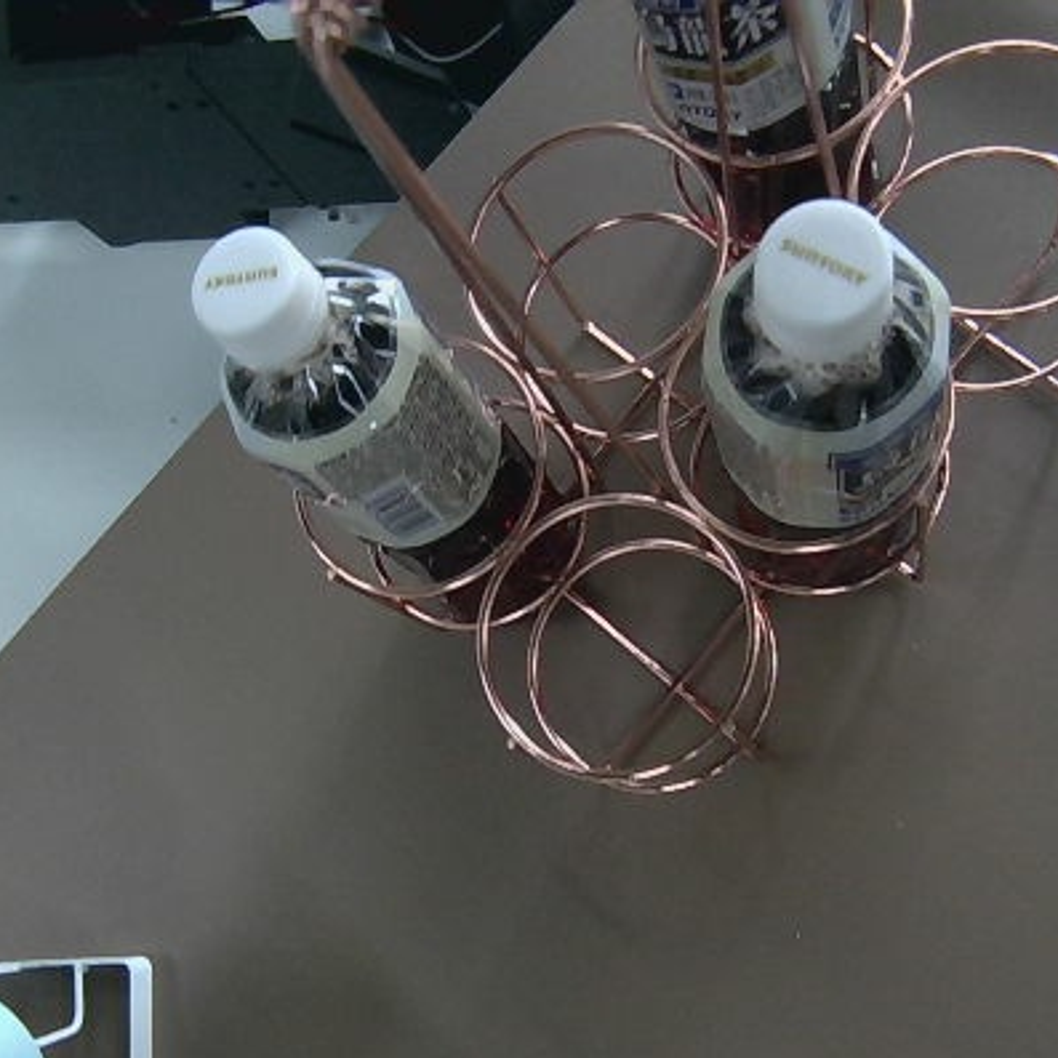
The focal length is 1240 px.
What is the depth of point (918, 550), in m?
0.46
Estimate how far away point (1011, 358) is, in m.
0.47
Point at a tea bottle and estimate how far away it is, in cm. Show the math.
Pixel: (827, 371)
Edges: (702, 370), (947, 370)
Span in pixels = 947 − 702 = 245 px
Physical span ≈ 5.9 cm
Distance = focal length × physical span / span in pixels = 1240 × 5.9 / 245 = 29.9 cm
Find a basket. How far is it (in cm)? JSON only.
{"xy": [763, 643], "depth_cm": 46.9}
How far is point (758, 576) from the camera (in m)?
0.47
